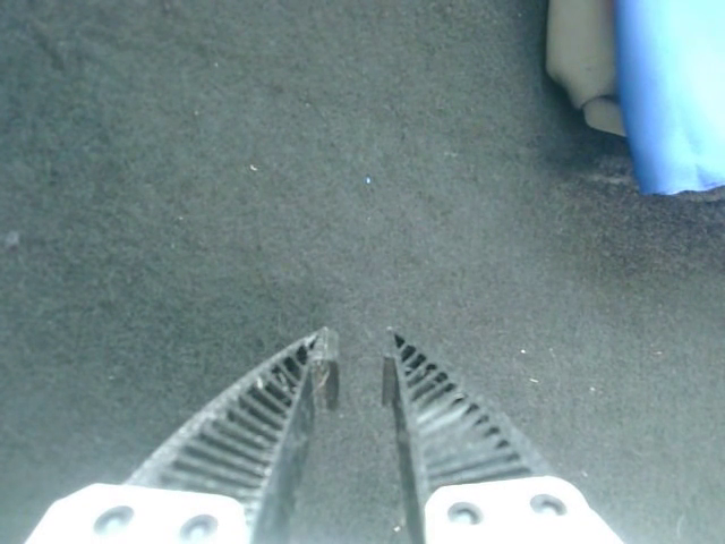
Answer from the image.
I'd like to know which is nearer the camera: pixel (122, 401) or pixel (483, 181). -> Pixel (122, 401).
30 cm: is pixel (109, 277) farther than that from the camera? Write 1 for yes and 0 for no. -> 0
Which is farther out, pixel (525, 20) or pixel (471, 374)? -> Pixel (525, 20).
